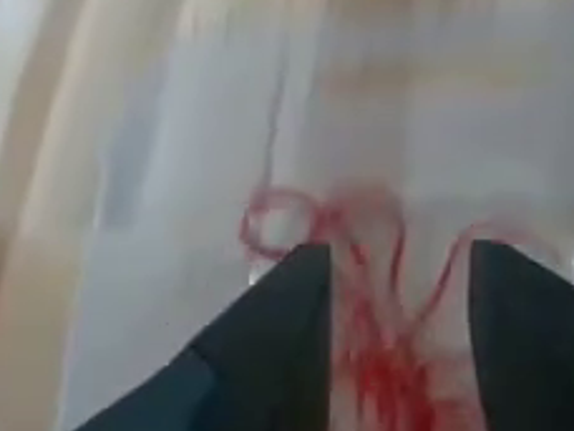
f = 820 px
- Are the camera and the surface at (371, 157) separated by more than 0.5 m? Answer yes or no.
- no
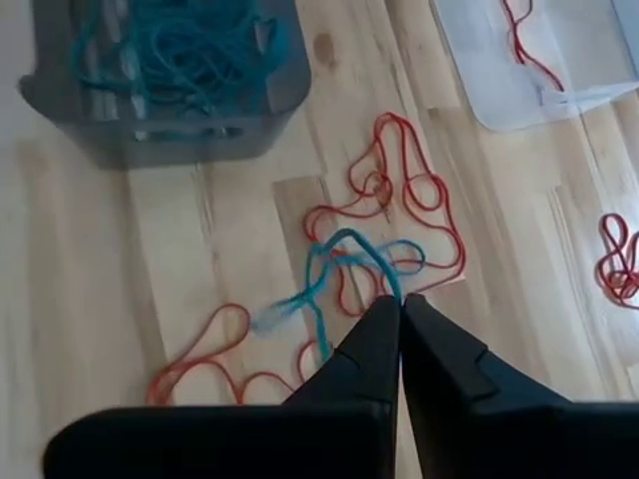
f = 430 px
- Are the camera and the surface at (212, 147) separated by more than 0.7 m? Answer yes or no.
- no
